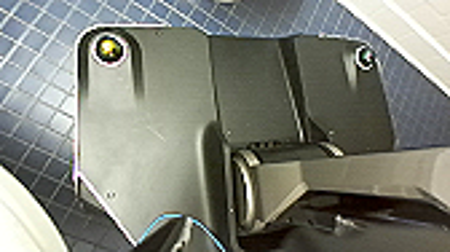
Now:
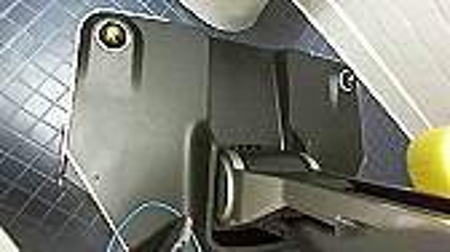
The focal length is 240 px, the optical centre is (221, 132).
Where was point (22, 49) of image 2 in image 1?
[33, 78]
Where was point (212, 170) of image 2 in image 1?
[229, 173]
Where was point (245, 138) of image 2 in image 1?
[259, 134]
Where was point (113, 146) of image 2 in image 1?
[124, 161]
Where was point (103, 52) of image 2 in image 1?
[101, 68]
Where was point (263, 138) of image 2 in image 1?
[279, 132]
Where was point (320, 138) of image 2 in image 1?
[342, 124]
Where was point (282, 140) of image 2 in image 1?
[301, 133]
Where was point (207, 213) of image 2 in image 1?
[229, 218]
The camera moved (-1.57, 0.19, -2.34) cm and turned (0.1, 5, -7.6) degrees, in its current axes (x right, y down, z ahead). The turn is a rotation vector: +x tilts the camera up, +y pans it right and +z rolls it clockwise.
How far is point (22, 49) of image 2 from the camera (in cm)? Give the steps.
In image 1: (33, 78)
Lens distortion: small
Without the rotation = (33, 78) rotated by (-0.1, -5, 7.6) degrees = (7, 47)
Shift in x = 7 − 22 = -15 px
Pixels from centre = 7 − 221 = -214 px
Depth = (focal length × move right − pixels from centre × move ahead) ÷ shift = (240 × (-1.57) − (-214) × (-2.34)) ÷ (-15) = (-376.8 − 500.76) ÷ (-15) = -877.56 ÷ (-15) = 58.5 cm
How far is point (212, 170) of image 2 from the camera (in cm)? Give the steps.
In image 1: (229, 173)
Lens distortion: small
Without the rotation = (229, 173) rotated by (-0.1, -5, 7.6) degrees = (203, 173)
Shift in x = 203 − 212 = -9 px, too small to triangulate
Estimated depth ≈ 39.6 cm
